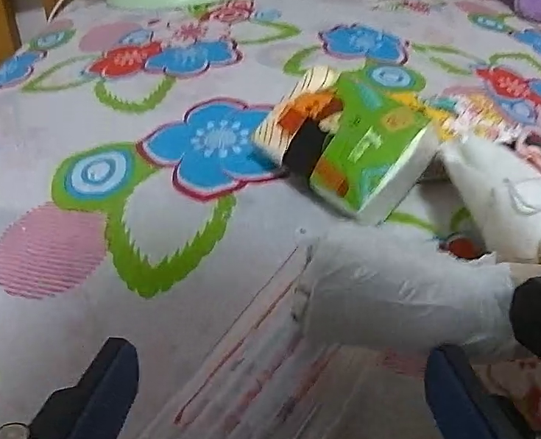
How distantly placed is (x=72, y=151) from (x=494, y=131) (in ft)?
0.734

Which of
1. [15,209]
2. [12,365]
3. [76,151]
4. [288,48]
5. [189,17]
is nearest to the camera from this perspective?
[12,365]

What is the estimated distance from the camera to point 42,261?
17.6 centimetres

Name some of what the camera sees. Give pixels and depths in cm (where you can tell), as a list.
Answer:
- roll (400, 306): 10.6 cm
- clear plastic bag (267, 416)

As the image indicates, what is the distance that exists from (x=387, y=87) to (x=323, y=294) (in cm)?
21.5

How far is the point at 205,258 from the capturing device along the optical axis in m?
0.178

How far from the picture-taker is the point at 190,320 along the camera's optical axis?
0.157 metres

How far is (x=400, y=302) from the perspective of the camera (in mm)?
106

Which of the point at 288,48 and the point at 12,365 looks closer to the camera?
the point at 12,365

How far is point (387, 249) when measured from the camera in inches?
4.35

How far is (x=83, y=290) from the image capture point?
0.165 m

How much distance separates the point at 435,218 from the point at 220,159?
0.107 metres

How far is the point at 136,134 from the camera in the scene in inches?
9.58

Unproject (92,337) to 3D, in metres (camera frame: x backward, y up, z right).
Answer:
(-0.150, -0.042, -0.064)

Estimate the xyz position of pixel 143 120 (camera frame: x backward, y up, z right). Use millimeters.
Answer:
(-255, 58, -75)

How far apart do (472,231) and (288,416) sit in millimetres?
116

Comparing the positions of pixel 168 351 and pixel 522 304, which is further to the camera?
pixel 168 351

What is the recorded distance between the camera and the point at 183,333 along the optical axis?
0.500 ft
